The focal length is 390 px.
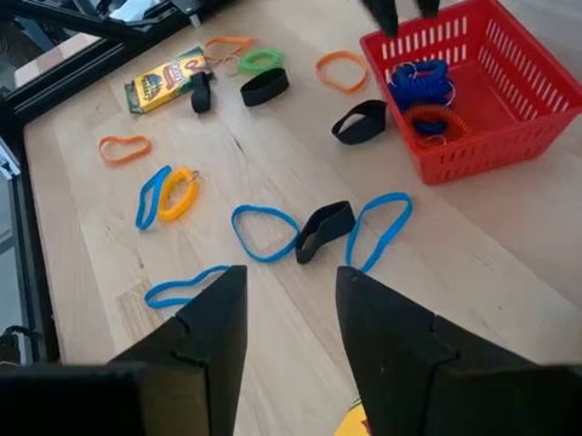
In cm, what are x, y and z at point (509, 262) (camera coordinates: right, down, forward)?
(14.6, 3.0, 27.5)

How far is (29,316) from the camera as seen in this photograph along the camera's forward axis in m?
0.343

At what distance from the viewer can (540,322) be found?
251 millimetres

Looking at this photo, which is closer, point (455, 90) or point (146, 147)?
point (455, 90)

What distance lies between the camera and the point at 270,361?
0.274 metres

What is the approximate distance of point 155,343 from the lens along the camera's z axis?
2.42 inches

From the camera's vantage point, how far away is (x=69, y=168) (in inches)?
17.91

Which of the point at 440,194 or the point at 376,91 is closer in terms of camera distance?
the point at 440,194

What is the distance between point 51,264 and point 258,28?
1.257 ft

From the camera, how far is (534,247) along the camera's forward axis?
27.7 centimetres

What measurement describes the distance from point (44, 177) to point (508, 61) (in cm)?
50.3

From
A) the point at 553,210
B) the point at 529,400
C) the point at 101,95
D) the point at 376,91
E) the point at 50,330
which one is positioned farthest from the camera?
the point at 101,95

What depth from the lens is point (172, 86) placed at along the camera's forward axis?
474 millimetres

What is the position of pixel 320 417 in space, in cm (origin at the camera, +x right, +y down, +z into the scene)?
(1.8, 12.5, 24.8)

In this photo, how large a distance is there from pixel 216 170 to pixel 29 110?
350mm

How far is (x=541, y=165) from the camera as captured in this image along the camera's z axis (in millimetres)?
309

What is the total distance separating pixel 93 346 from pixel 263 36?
16.10 inches

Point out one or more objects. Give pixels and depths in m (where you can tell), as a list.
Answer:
- orange band [124, 148]
- black clip [325, 228]: 0.306 m
- blue coil [416, 82]: 0.345 m
- yellow coil [181, 193]: 0.383 m
- green band [261, 57]
